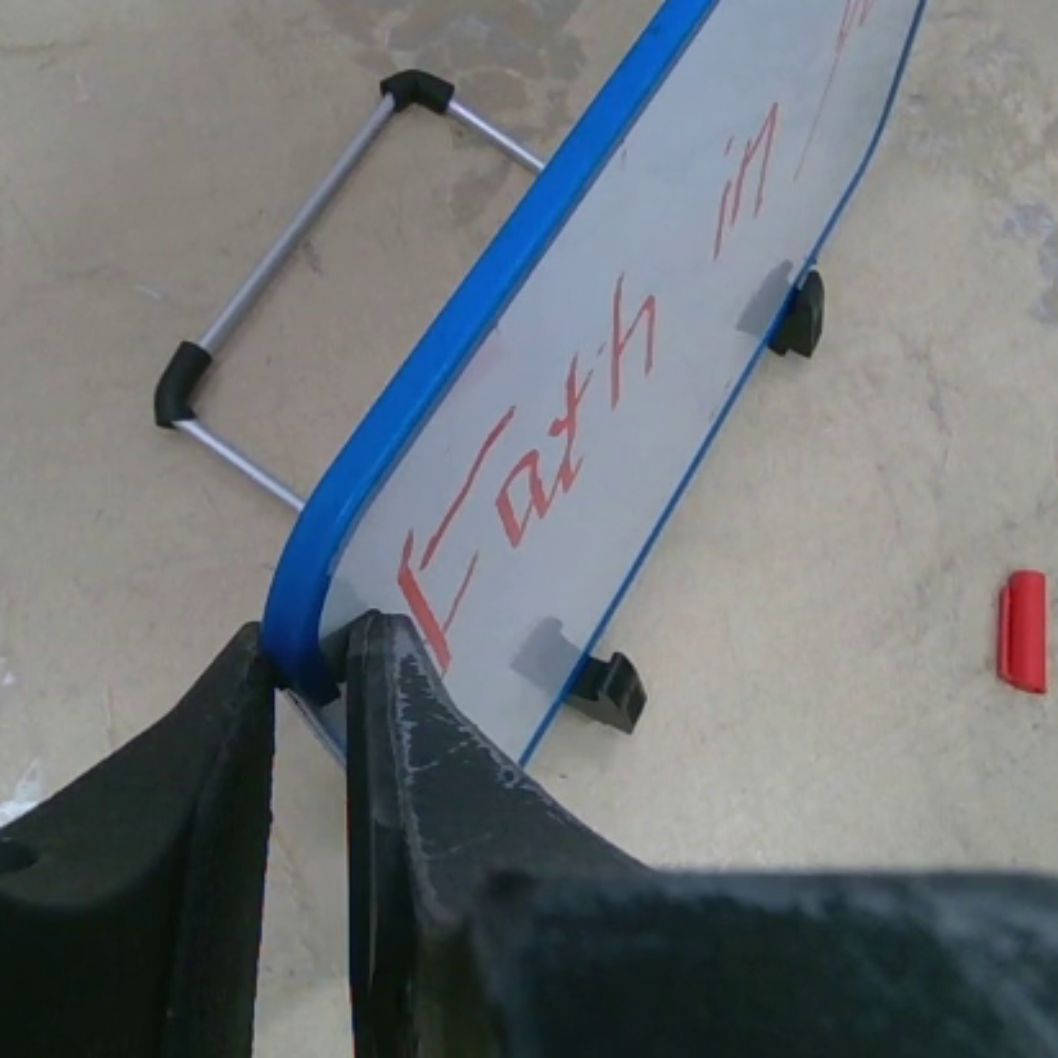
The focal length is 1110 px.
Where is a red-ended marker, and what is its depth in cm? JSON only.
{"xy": [1025, 584], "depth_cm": 38.2}
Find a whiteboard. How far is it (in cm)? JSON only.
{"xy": [496, 494], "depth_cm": 16.6}
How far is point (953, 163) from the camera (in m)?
0.43
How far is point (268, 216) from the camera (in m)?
0.35
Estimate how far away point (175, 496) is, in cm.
32.4
